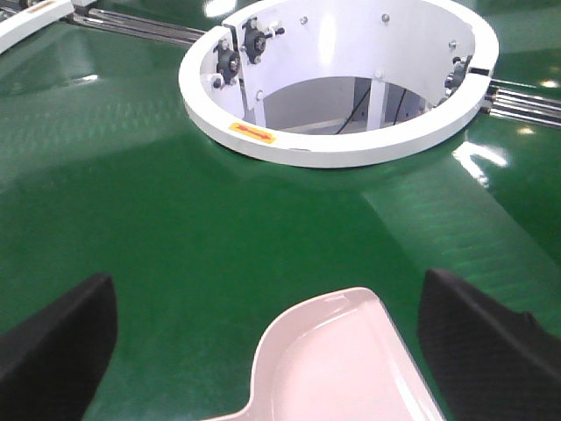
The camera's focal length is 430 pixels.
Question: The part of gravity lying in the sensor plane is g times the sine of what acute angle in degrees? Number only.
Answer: 43

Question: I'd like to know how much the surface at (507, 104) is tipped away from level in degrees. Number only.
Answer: 1

